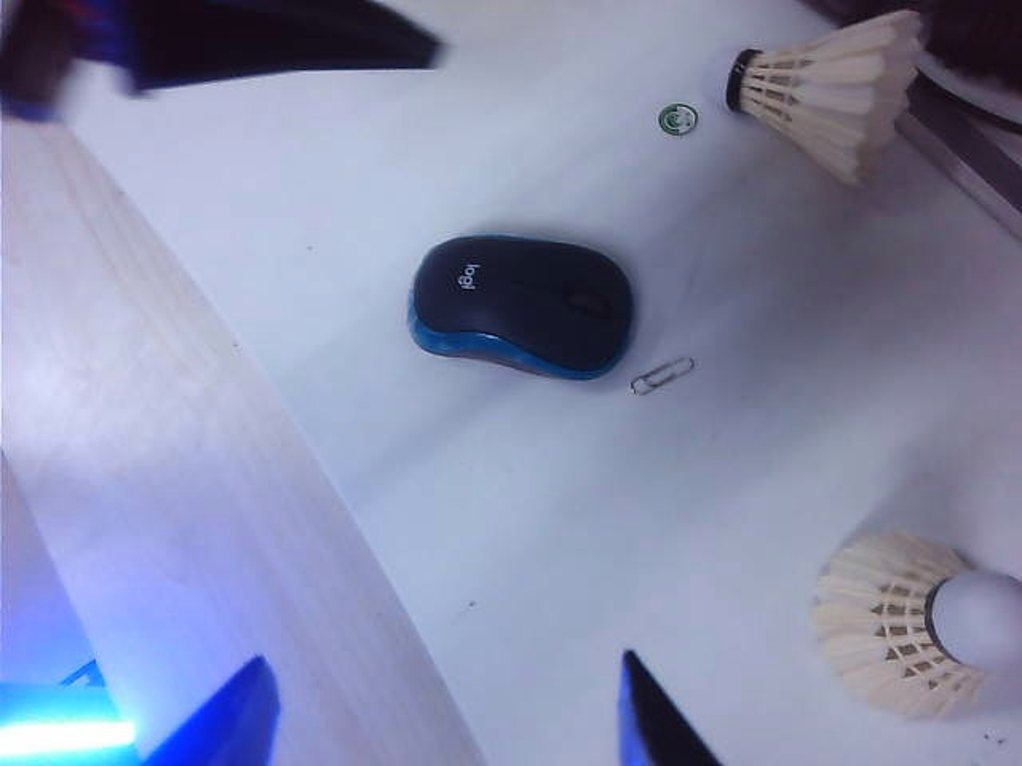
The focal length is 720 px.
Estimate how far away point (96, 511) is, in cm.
38.5
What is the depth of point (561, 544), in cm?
29.3
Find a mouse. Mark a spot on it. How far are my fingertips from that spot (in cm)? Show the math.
Where the fingertips would meet: pixel (452, 663), depth ≈ 9.6 cm
Mouse: pixel (540, 307), depth ≈ 29.2 cm
Ahead = object depth - fingertip depth = 29.2 - 9.6 = 19.6 cm
Right of the fingertips ≈ 1.7 cm
Down from the fingertips ≈ -6.7 cm
Total distance = √(ahead² + right² + down²) = √(19.6² + 1.7² + (-6.7)²) = 20.8 cm
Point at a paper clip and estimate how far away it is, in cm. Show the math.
Position in the image: (673, 371)
Edge pixels: (631, 390), (693, 360)
Apparent size = √((693 - 631)² + (390 - 360)²) = 69 px
Real size ≈ 2.9 cm
Depth = focal length · real size / apparent size = 720 · 2.9 / 69 = 30.3 cm
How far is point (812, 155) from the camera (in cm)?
31.6
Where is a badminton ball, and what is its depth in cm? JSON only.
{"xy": [917, 629], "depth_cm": 21.6}
